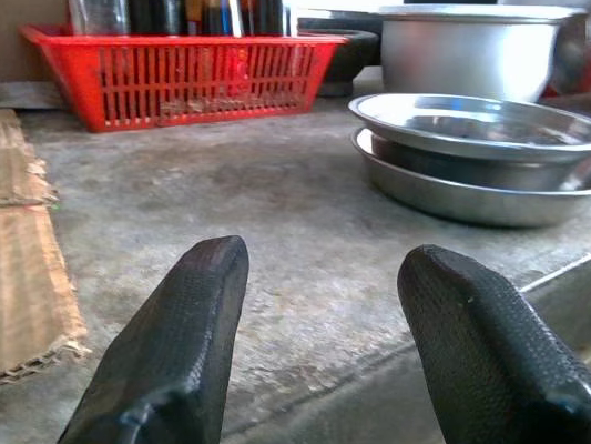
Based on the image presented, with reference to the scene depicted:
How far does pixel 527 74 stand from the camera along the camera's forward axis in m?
0.48

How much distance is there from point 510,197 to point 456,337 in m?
0.18

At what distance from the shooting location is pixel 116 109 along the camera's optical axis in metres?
0.40

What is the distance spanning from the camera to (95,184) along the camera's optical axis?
290 mm

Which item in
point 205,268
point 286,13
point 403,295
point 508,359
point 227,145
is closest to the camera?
point 508,359

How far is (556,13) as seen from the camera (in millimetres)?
442

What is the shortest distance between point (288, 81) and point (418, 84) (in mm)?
150

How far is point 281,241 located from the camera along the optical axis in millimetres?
230

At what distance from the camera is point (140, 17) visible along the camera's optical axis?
1.359ft

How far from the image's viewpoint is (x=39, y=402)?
0.426 feet

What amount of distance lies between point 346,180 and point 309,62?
0.708 ft

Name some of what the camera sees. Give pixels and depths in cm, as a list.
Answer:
- plates (485, 154): 22.9 cm

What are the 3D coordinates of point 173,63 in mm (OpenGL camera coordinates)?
(-110, 143, -402)

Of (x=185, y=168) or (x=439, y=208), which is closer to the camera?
(x=439, y=208)

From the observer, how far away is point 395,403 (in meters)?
0.17

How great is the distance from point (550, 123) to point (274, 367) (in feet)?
0.90

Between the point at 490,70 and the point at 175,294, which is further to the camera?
the point at 490,70

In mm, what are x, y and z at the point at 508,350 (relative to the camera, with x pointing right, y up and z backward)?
(30, -18, -63)
